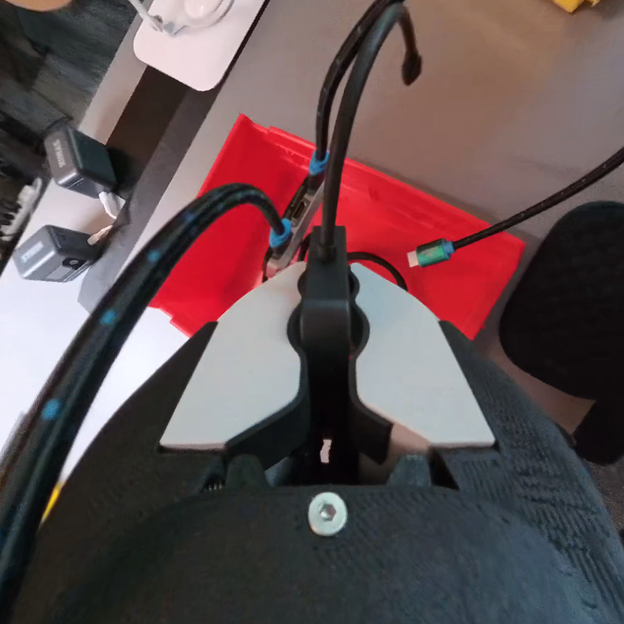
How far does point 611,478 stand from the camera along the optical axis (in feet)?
2.92

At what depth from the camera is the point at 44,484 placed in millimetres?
50

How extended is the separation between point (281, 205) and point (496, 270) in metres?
0.26

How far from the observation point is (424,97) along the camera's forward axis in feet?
1.14

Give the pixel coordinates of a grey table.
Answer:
[488,93]

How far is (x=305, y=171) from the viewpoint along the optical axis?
36.4 centimetres

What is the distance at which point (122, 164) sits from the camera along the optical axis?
47.6 cm

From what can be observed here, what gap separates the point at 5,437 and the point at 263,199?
69.1cm

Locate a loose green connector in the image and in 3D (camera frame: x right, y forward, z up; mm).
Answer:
(431, 252), at (102, 266, 52)

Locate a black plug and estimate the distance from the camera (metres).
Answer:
(326, 305), 0.088 metres

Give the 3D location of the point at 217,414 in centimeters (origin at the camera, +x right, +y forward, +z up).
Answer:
(-2.0, 7.2, -2.1)

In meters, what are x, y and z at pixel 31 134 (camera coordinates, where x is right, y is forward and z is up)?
(-1.282, 1.519, 0.823)

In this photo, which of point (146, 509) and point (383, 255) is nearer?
point (146, 509)

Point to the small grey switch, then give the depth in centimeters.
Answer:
[299, 212], 15.9 centimeters

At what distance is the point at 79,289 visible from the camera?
49.9cm

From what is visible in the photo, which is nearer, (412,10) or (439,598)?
(439,598)

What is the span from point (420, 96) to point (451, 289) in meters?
0.23

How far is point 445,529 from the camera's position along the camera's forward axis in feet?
0.16

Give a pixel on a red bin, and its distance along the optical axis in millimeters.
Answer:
(396, 205), 299 millimeters

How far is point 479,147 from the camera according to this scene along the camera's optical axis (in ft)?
1.09

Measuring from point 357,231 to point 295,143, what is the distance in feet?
0.40
